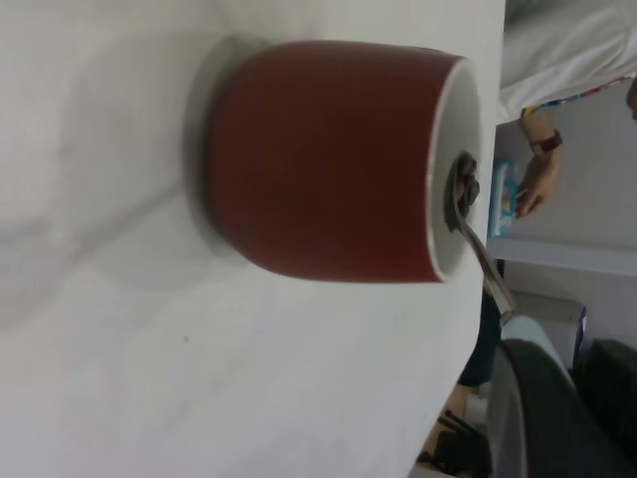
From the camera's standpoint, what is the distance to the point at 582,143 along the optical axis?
1528 mm

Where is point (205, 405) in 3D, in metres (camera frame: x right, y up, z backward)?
(-0.048, -0.065, -0.248)

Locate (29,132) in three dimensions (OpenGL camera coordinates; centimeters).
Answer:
(-7.8, 3.0, -16.2)

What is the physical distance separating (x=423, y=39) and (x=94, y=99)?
327mm

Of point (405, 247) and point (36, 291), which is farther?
point (405, 247)

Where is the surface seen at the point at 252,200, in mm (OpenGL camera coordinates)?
(-25, 16, -211)

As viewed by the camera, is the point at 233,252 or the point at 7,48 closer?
the point at 7,48

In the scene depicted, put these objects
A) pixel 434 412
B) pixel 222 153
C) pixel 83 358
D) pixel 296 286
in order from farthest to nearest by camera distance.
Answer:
pixel 434 412 > pixel 296 286 > pixel 222 153 > pixel 83 358

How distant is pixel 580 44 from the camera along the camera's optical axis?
893 mm

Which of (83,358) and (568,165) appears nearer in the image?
(83,358)

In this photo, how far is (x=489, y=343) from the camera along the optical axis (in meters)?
1.014

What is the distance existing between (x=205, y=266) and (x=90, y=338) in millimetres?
59

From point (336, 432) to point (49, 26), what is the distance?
0.950 ft

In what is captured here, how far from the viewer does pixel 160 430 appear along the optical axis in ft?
0.733

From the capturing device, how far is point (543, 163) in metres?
1.405

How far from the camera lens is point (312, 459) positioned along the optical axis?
0.349 m

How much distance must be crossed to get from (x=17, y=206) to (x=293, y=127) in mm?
84

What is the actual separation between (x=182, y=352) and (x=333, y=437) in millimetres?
176

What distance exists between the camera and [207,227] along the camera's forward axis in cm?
23.5

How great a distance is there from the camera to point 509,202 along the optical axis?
5.168 feet

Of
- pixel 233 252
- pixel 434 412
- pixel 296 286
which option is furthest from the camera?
pixel 434 412

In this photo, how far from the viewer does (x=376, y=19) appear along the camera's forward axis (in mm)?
367

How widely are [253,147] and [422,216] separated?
0.062m
